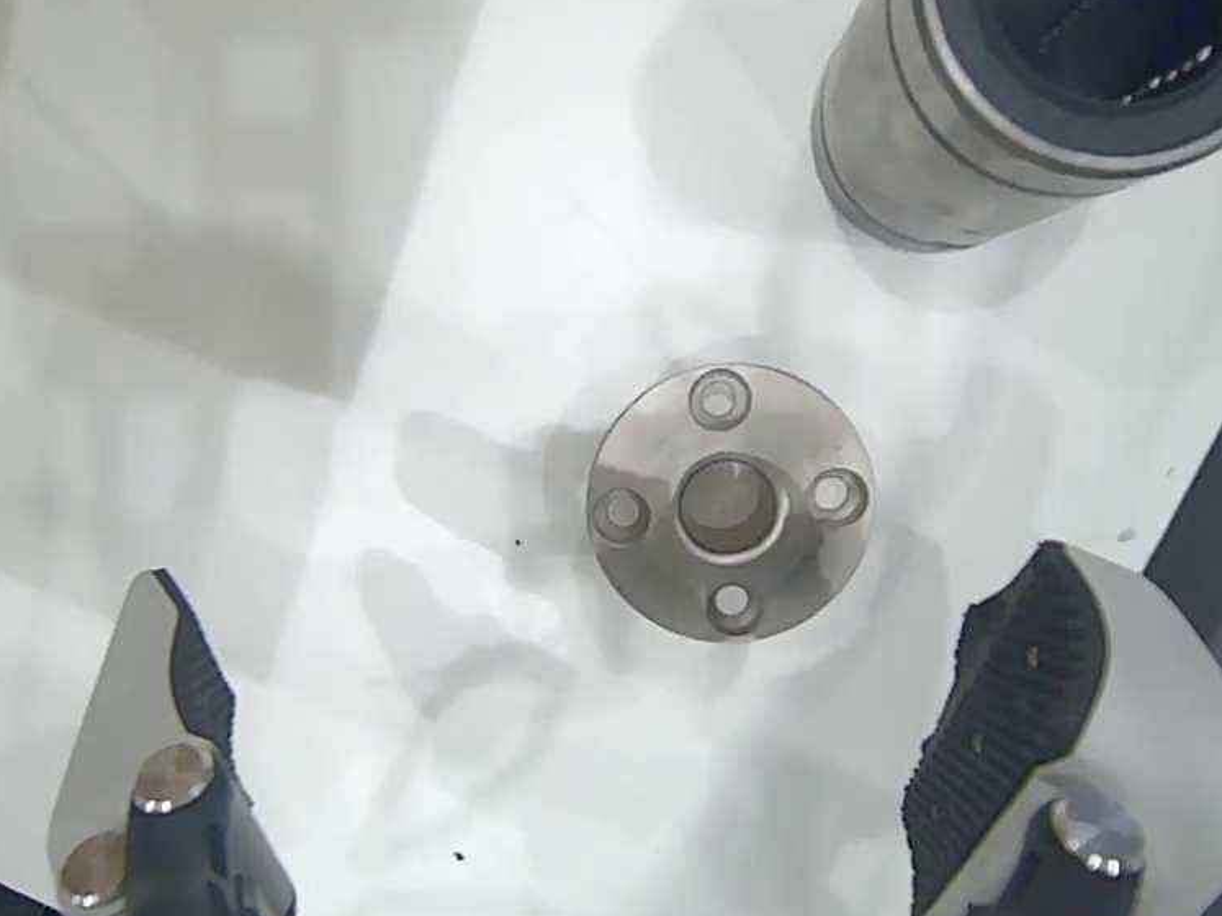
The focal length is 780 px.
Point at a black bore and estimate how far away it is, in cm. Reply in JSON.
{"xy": [1064, 2], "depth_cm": 12.0}
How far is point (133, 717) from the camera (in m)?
0.09
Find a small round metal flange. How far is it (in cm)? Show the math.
Pixel: (728, 498)
Opposite edges: (588, 502), (871, 502)
Size in pixels = 871 - 588 = 283 px
True size ~ 5.6 cm
Depth = focal length * true size / size in pixels = 780 * 5.6 / 283 = 15.4 cm
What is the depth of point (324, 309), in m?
0.18
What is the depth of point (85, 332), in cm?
18.3
